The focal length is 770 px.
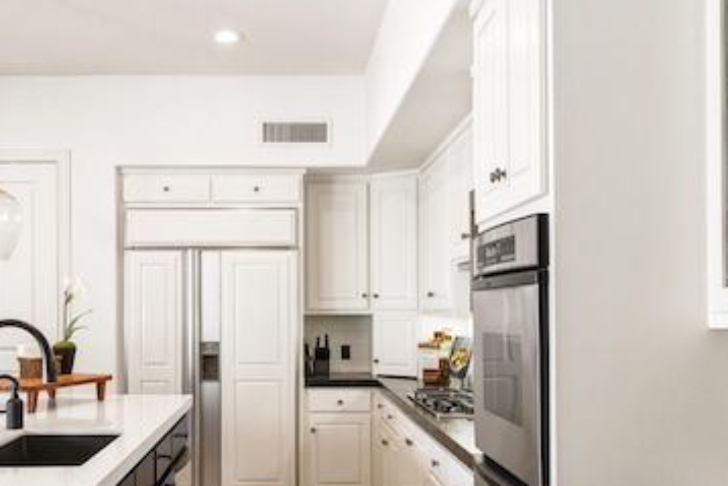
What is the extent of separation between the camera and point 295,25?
4299mm

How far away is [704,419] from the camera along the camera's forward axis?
1.78 metres

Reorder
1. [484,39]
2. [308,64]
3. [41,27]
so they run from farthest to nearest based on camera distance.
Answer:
[308,64] → [41,27] → [484,39]

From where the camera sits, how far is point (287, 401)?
5.11 m

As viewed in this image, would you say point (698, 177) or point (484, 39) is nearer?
point (698, 177)

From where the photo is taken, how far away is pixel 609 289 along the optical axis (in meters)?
1.79

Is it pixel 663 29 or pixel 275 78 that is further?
pixel 275 78

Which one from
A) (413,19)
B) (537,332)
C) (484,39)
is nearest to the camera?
(537,332)

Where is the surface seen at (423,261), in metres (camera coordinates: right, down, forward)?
(0.40, 0.13, 5.33)

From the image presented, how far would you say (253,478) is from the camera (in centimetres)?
504

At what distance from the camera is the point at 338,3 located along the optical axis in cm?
402

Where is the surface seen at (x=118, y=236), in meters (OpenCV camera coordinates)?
(-1.64, -0.04, 5.04)

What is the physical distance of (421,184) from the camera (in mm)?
5455

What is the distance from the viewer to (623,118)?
1826 mm

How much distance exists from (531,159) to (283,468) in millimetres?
3721

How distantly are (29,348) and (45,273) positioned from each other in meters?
1.45

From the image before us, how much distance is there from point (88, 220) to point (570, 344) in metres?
3.95

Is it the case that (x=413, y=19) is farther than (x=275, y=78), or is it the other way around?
(x=275, y=78)

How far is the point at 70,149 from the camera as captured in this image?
197 inches

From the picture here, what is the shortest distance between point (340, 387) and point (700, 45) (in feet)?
12.2

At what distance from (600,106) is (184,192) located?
3.75 metres

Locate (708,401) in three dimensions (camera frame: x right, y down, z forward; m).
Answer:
(0.77, 0.36, 1.79)

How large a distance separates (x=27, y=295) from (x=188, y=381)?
1198 mm
